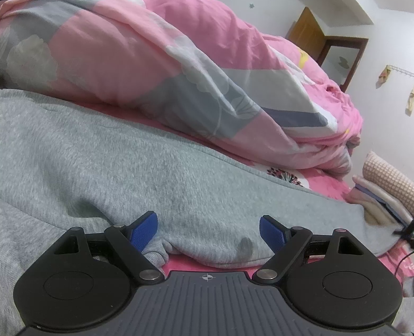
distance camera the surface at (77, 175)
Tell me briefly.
Close to 13.8 centimetres.
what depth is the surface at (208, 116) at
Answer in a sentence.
It's roughly 31.3 centimetres from the lens.
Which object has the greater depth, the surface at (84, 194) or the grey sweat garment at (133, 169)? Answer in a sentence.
It would be the grey sweat garment at (133, 169).
